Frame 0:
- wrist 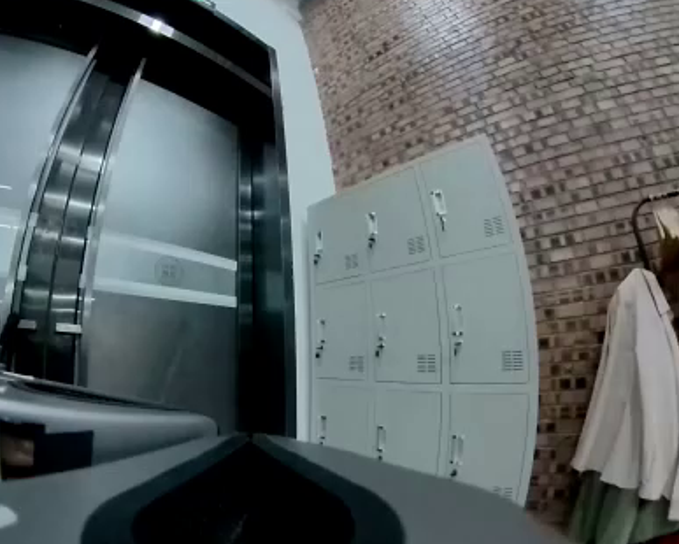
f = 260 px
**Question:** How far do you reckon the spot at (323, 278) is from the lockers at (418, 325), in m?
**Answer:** 0.492 metres.

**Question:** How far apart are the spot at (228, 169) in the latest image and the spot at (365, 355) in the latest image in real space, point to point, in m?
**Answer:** 1.178 metres.

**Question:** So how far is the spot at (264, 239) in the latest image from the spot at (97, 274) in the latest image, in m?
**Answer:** 0.787 metres.

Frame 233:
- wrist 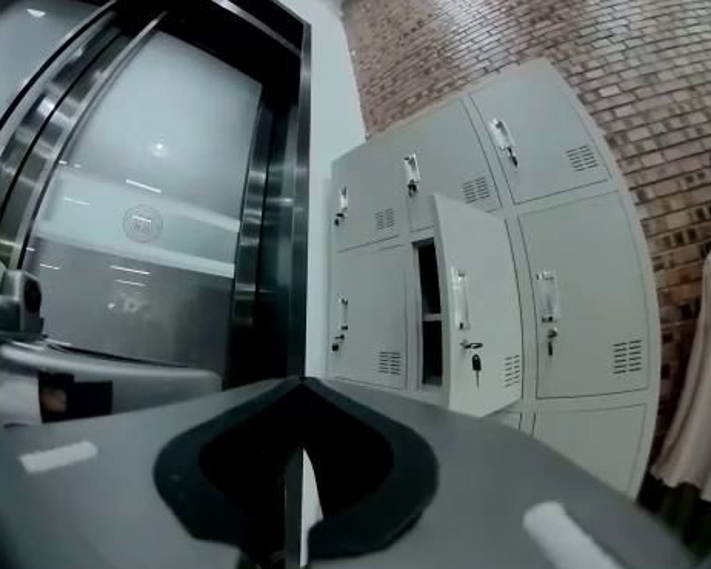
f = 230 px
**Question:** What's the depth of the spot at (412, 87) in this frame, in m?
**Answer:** 1.202 metres.

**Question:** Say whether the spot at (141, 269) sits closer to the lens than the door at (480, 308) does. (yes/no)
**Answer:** No.

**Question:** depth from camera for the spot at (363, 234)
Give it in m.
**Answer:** 0.794 metres.

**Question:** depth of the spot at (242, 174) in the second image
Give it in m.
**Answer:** 0.839 metres.

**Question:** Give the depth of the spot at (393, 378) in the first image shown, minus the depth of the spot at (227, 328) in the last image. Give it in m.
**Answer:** 0.269 metres.

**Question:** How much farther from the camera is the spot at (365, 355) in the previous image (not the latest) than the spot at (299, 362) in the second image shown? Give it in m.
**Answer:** 0.378 metres.

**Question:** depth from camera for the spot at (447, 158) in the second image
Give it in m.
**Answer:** 0.637 metres.

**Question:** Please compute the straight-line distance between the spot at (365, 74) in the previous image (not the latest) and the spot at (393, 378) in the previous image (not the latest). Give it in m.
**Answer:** 2.151 metres.

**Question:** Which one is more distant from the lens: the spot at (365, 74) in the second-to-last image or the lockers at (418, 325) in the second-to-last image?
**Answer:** The spot at (365, 74) in the second-to-last image.

